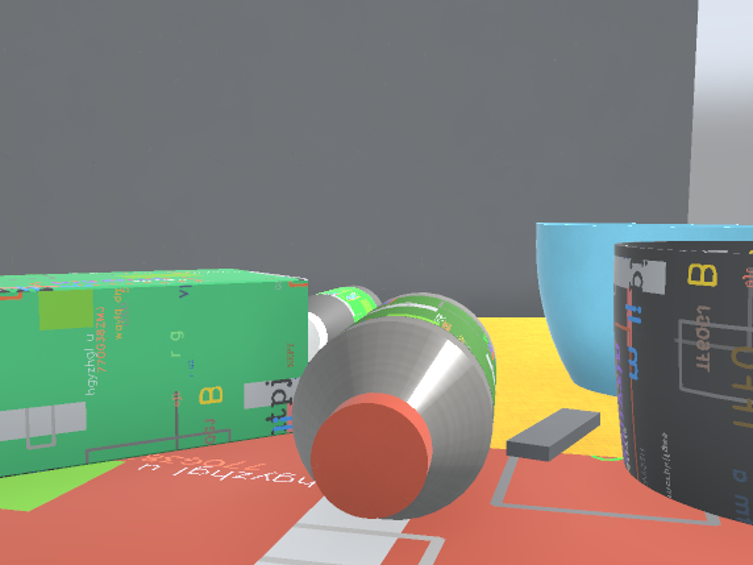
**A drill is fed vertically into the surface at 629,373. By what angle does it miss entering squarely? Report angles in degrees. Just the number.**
85

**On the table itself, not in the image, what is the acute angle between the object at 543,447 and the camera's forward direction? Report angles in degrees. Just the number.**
30

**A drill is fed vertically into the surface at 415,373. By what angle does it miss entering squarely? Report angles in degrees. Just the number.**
40

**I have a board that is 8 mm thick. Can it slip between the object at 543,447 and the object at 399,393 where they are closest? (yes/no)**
Yes.

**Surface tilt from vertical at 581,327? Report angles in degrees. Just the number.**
17

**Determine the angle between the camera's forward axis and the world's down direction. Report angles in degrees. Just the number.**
86

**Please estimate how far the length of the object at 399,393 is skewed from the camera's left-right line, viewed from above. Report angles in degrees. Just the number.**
82

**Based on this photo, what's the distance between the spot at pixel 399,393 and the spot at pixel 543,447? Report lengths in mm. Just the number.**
115

